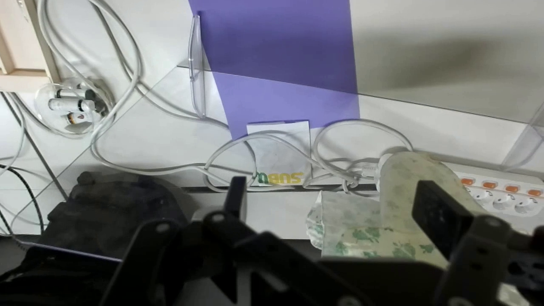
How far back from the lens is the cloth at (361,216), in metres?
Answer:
Depth: 0.345 m.
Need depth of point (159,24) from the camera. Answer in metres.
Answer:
I'd say 0.552 m.
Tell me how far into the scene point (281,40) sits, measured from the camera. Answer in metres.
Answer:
0.537 m.
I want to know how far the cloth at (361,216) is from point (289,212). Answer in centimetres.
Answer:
They're about 41.5 cm apart.
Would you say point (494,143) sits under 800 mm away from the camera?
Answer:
Yes
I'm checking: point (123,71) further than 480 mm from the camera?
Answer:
Yes
